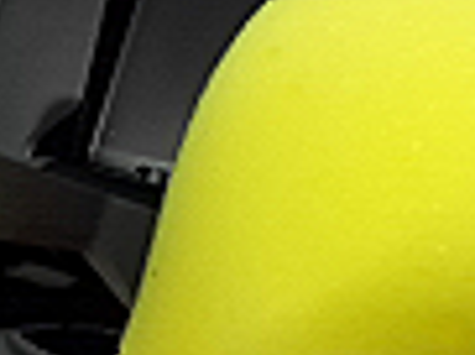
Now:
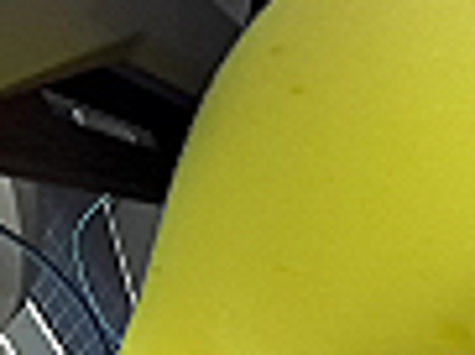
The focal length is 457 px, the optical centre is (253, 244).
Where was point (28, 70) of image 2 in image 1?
out of view
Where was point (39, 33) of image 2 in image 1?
out of view
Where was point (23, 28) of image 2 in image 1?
out of view
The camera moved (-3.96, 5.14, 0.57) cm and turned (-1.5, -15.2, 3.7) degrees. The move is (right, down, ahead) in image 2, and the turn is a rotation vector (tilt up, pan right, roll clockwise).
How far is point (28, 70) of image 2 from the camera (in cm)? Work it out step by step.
Match in image 1: out of view, so can't triangulate
Depth by eye: about 11.4 cm
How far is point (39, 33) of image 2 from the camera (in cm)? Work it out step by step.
Match in image 1: out of view, so can't triangulate
Depth by eye: about 11.1 cm
